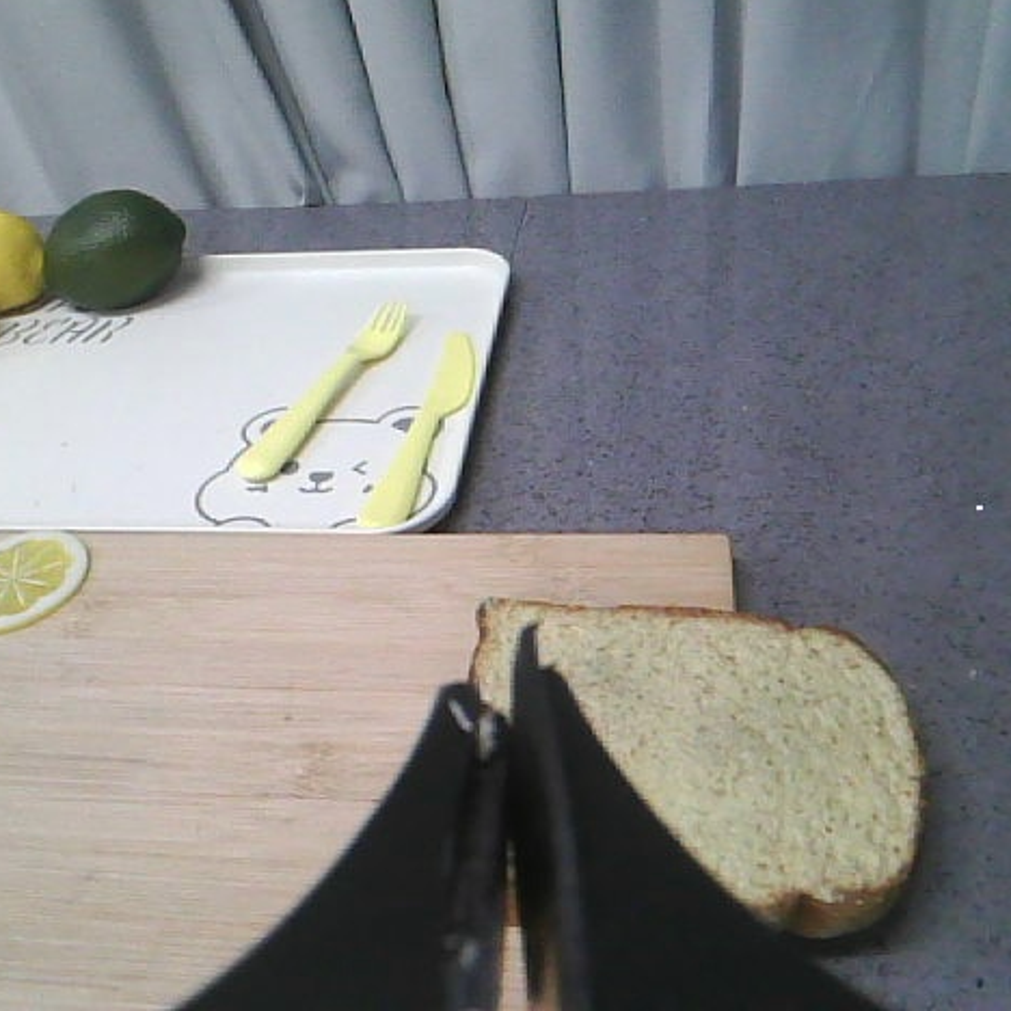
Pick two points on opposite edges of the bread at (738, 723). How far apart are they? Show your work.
Actual size ≈ 12.8 cm
Edge pixels: (592, 607), (913, 862)
Size in the image = √((913 − 592)² + (862 − 607)²) = 410 px
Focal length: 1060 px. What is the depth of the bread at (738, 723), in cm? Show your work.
Distance = focal length × actual size ÷ size in the image = 1060 × 12.8 ÷ 410 = 33.1 cm
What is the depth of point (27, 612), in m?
0.427
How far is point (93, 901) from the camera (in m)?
0.328
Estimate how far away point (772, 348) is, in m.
0.559
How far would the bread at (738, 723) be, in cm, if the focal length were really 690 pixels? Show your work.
Distance = focal length × actual size ÷ size in the image = 690 × 12.8 ÷ 410 = 21.5 cm
